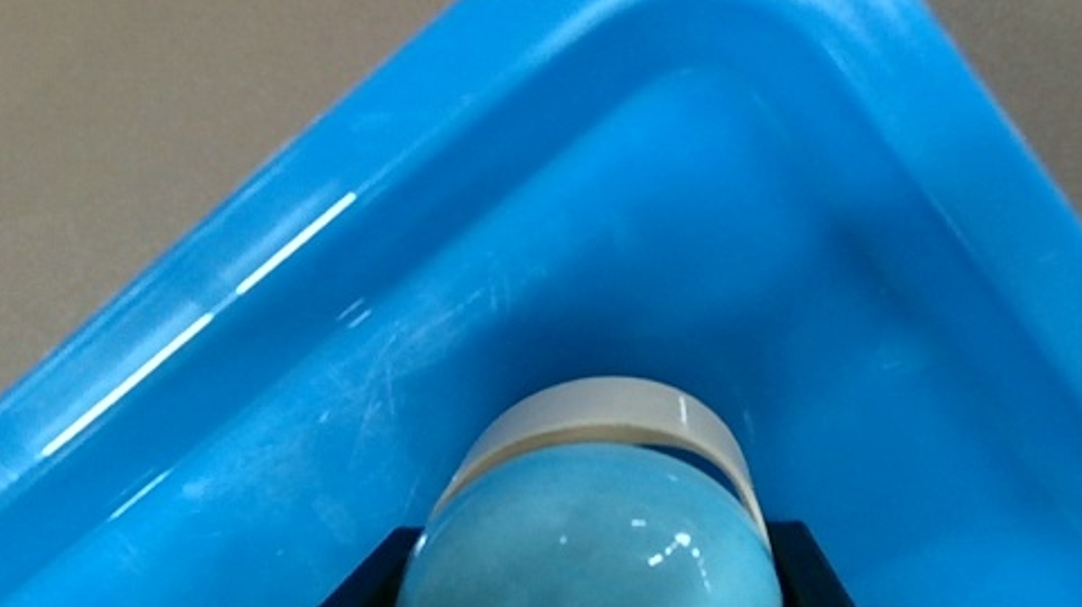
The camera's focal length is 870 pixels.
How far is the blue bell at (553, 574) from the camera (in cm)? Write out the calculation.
Real span ≈ 5.1 cm
Endpoints: (406, 574), (774, 574)
Span in the image = 774 − 406 = 368 px
Distance = focal length × real span / span in the image = 870 × 5.1 / 368 = 12.1 cm
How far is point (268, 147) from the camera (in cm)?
15.6
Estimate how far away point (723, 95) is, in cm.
14.4
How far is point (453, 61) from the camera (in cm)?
11.6
